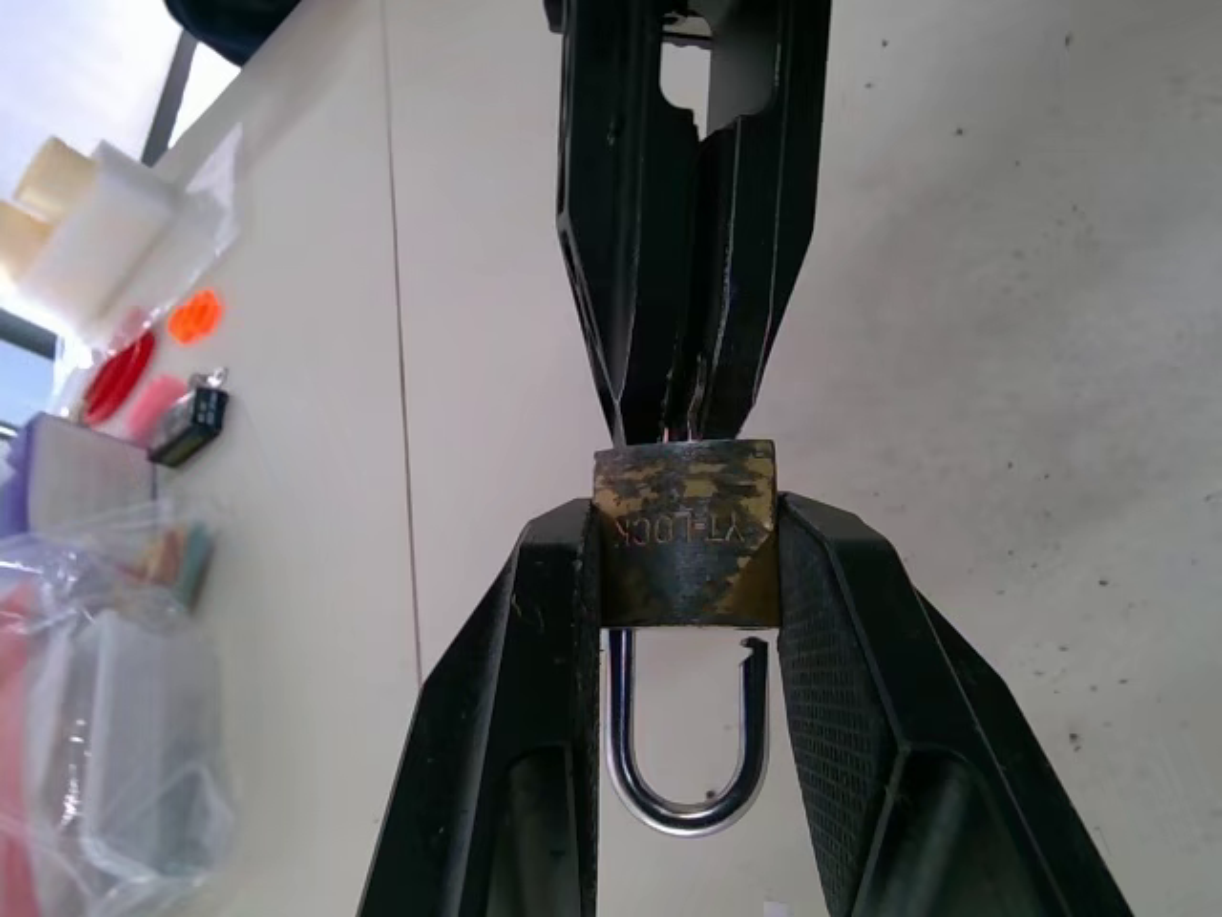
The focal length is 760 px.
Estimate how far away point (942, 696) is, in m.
0.061
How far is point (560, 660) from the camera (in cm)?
6.5
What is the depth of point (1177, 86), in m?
0.160
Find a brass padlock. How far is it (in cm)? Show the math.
Location: (684, 507)
Opposite edges: (684, 441), (688, 624)
Apparent size = sqrt((688 - 684)**2 + (624 - 441)**2) = 183 px
Actual size ~ 2.2 cm
Distance = focal length * actual size / apparent size = 760 * 2.2 / 183 = 9.1 cm
